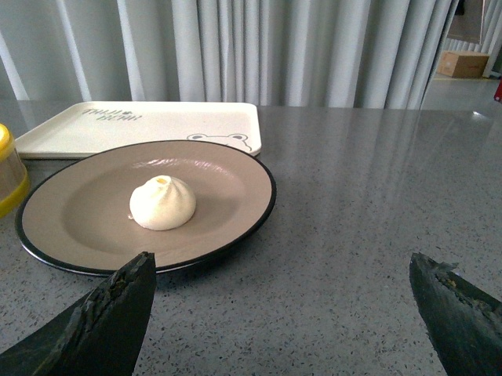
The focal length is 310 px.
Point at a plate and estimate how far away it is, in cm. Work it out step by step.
Location: (75, 225)
Edges: (16, 214), (274, 200)
Size in pixels = sqrt((274 - 16)**2 + (214 - 200)**2) = 258 px
Real size ~ 21.2 cm
Depth = focal length * real size / size in pixels = 310 * 21.2 / 258 = 25.5 cm
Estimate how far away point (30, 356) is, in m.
0.058
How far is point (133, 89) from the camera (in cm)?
70.6
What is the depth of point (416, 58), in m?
0.651
